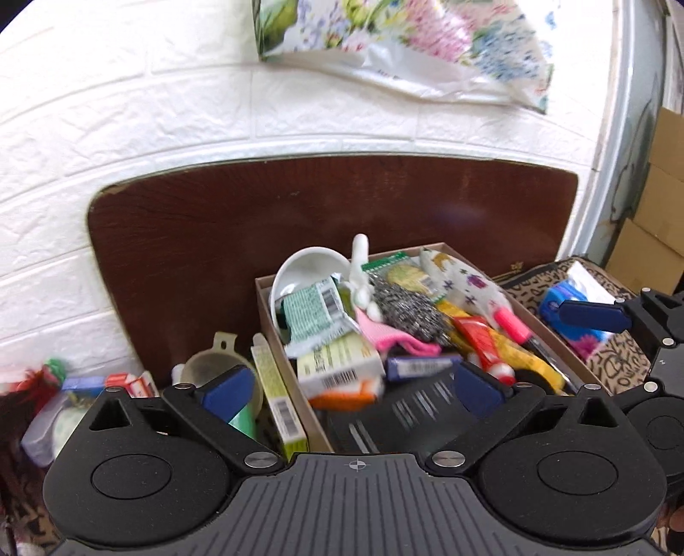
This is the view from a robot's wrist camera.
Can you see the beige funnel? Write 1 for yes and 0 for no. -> 1
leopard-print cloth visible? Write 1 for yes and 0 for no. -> 1
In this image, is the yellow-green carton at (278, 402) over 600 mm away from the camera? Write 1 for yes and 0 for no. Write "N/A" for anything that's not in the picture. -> 0
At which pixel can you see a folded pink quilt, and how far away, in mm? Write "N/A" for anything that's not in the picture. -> N/A
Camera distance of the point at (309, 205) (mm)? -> Roughly 309 mm.
